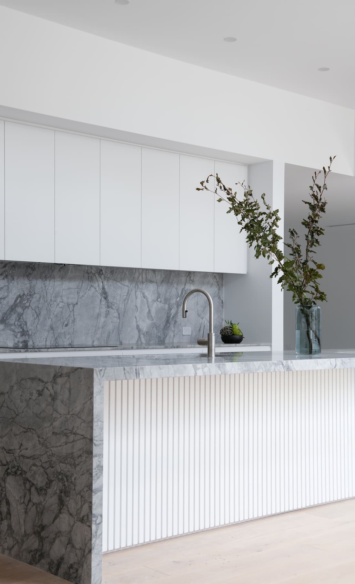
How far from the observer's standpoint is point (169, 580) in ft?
7.74

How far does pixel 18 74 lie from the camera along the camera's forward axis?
13.3 ft

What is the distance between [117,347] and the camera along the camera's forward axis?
15.0ft

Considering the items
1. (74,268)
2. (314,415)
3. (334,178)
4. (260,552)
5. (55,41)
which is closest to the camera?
(260,552)

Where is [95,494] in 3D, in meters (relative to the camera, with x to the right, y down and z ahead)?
(-0.28, 0.68, 2.21)

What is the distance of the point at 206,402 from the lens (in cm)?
296

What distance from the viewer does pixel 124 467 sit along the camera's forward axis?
2648 mm

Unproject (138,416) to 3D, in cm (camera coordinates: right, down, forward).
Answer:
(-16, 51, 271)

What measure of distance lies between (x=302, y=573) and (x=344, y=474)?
3.97 feet

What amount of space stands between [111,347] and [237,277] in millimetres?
1666

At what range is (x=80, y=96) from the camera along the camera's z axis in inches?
171

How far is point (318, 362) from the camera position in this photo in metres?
2.84

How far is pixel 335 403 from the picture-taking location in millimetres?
3539

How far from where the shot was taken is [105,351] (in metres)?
4.50

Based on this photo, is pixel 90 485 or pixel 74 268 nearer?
pixel 90 485

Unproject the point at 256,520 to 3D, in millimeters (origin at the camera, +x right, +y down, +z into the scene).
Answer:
(378, 1095, 3129)

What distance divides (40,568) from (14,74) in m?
2.91

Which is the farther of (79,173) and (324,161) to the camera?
(324,161)

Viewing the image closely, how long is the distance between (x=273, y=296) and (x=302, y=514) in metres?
2.46

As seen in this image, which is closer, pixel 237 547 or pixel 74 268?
pixel 237 547

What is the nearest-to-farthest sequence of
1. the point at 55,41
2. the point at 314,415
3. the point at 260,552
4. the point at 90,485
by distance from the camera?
1. the point at 90,485
2. the point at 260,552
3. the point at 314,415
4. the point at 55,41

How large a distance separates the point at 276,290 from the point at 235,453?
8.52 ft

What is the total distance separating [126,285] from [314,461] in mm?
2427
